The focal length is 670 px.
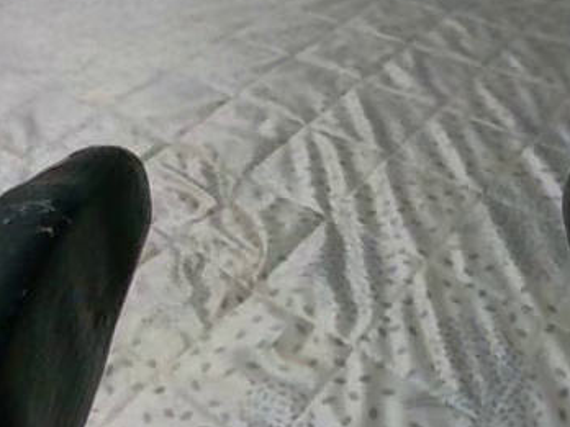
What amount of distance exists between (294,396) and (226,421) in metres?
0.05

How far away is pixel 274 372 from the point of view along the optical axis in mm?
474

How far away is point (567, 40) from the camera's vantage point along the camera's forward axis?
737 millimetres

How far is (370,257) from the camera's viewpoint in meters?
0.54

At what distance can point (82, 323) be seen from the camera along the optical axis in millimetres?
83

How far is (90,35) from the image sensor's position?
0.83m

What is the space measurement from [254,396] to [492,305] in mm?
184

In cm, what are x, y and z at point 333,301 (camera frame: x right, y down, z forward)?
(3.7, 6.6, 51.1)

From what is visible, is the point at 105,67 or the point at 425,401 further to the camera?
the point at 105,67

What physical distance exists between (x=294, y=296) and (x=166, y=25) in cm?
46.6

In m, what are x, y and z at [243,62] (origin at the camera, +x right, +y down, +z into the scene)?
(-0.048, -0.173, 0.756)

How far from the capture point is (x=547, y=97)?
0.67m

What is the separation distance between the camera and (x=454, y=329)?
48.3 centimetres

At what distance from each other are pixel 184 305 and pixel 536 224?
29.1cm

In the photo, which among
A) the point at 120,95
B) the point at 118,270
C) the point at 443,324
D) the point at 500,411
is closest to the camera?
the point at 118,270

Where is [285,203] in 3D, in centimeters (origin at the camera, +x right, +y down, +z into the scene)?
(0.1, -0.9, 58.8)

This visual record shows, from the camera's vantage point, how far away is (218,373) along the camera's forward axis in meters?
0.48

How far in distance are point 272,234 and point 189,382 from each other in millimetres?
143

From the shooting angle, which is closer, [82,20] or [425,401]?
[425,401]

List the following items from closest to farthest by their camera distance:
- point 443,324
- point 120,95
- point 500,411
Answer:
point 500,411 → point 443,324 → point 120,95

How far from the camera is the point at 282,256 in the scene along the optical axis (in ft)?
1.80

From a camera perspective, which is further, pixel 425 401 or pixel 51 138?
pixel 51 138

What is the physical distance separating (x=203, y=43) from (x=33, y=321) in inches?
29.94
